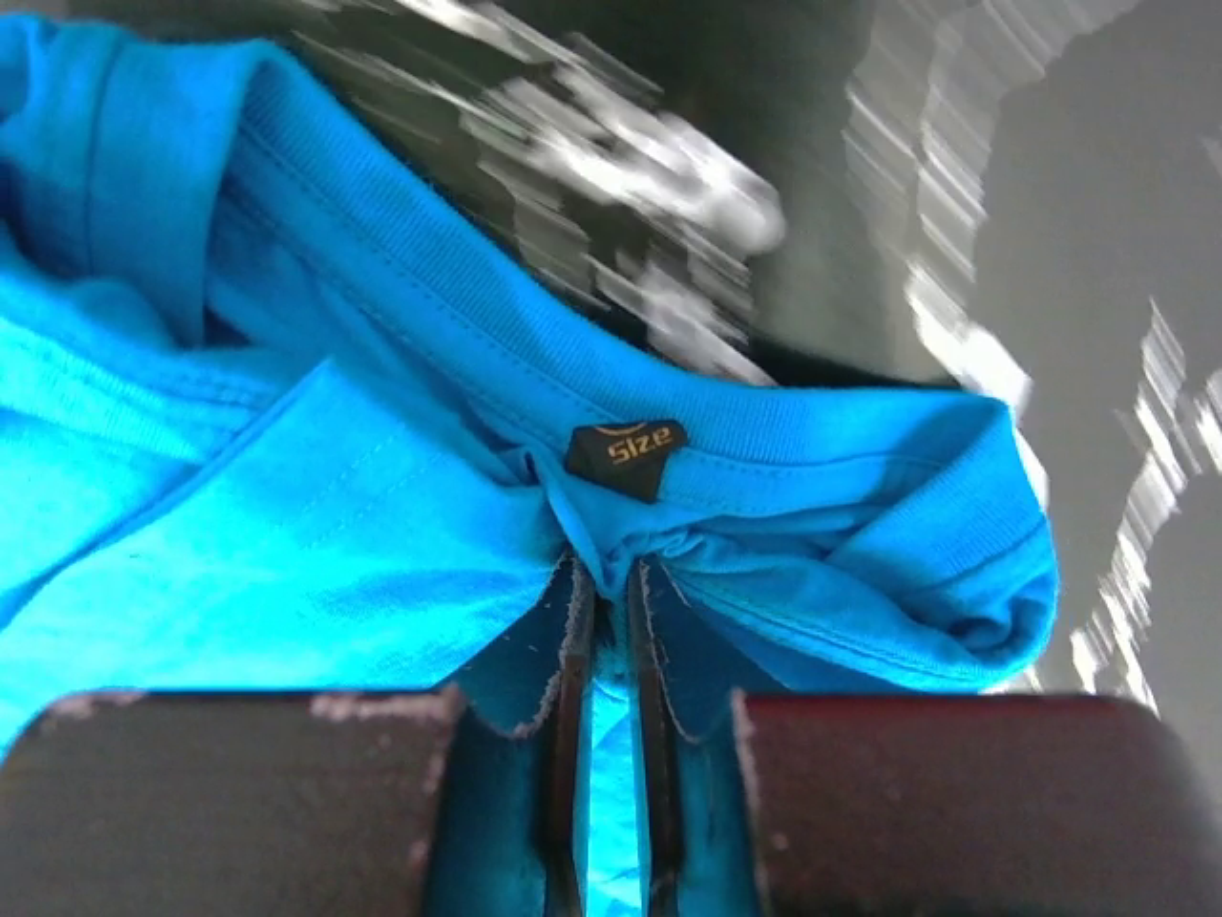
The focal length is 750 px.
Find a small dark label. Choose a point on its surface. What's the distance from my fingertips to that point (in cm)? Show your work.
Where the fingertips would meet: at (609, 564), depth ≈ 14.9 cm
Small dark label: at (621, 459), depth ≈ 12.6 cm
Ahead = object depth − fingertip depth = 12.6 − 14.9 = -2.3 cm
Right of the fingertips ≈ 0.2 cm
Down from the fingertips ≈ -2.1 cm
Distance = √(ahead² + right² + down²) = √((-2.3)² + 0.2² + (-2.1)²) = 3.1 cm
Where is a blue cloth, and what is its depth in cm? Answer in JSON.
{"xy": [291, 402], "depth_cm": 11.3}
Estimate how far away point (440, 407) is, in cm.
12.4
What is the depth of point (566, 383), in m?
0.125
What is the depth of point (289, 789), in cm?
3.2
